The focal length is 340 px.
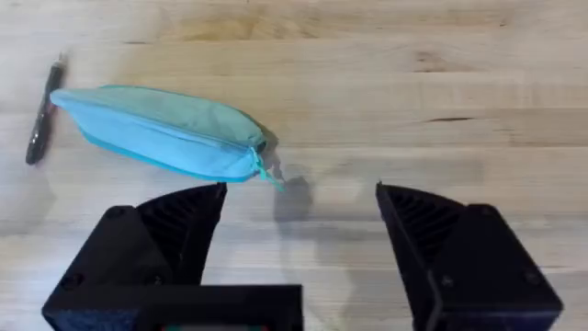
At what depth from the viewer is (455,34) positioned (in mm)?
410

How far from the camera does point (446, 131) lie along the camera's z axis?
1.321 feet

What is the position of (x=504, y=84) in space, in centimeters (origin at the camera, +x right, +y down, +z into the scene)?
(24.8, -9.2, 40.2)

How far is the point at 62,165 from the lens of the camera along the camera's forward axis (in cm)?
42.8

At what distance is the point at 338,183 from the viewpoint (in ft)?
1.332

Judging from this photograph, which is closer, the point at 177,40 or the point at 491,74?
the point at 491,74

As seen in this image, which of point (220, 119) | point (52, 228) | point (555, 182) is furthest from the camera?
point (52, 228)

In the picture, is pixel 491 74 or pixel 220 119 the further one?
pixel 491 74

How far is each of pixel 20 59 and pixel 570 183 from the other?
702 millimetres

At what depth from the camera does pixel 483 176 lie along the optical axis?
397 mm

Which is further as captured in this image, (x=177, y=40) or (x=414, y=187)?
(x=177, y=40)

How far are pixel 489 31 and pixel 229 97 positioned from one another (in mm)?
327

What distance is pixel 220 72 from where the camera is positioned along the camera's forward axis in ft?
1.390

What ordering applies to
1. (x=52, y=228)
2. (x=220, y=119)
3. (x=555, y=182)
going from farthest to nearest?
(x=52, y=228)
(x=555, y=182)
(x=220, y=119)

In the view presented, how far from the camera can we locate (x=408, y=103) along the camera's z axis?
1.336 ft

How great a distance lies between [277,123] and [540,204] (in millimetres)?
324

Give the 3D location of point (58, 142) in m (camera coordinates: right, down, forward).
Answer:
(-0.307, -0.024, 0.431)

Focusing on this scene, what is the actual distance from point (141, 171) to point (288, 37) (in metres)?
0.250

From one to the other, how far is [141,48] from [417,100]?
35.4cm

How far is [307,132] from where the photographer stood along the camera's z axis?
0.412m

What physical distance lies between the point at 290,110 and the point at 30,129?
338 mm

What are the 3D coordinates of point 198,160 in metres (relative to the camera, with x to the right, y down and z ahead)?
(-0.104, 0.000, 0.354)

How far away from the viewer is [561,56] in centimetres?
40.0
